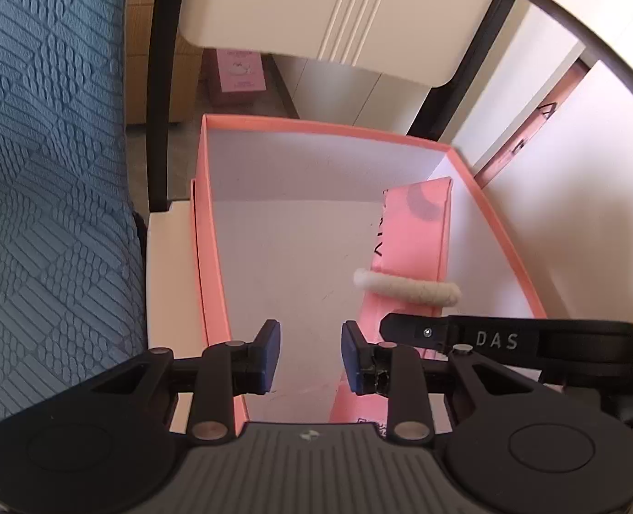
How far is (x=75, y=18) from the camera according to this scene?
17.5cm

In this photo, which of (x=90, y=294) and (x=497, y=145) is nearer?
(x=90, y=294)

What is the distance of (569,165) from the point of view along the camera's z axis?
0.335 meters

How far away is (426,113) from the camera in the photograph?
406 millimetres

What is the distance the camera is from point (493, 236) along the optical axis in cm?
38.2

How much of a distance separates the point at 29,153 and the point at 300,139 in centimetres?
29.5

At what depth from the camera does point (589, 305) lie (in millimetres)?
328

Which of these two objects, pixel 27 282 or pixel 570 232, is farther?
pixel 570 232

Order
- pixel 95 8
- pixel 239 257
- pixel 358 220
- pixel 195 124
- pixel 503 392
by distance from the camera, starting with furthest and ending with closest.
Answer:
pixel 195 124, pixel 358 220, pixel 239 257, pixel 95 8, pixel 503 392

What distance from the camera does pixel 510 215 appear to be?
0.429 metres

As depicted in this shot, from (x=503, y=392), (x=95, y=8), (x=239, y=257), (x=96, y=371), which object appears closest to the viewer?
(x=503, y=392)

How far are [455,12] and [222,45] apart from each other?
243 mm

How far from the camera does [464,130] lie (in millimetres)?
434

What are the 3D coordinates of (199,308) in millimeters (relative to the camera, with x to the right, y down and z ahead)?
(-119, 53, 334)

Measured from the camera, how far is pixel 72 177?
0.989 ft

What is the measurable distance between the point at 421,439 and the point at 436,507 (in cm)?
1.8

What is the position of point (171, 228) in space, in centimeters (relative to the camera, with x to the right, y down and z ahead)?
(-16.7, -3.2, 37.0)

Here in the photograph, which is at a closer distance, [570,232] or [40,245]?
[40,245]

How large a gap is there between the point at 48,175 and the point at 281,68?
45.66 inches

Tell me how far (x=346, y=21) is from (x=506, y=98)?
24.6 cm

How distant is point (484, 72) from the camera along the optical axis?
14.92 inches

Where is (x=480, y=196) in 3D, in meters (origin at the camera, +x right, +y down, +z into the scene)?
(0.209, -0.077, 0.397)

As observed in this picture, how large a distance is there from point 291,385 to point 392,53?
1.136ft
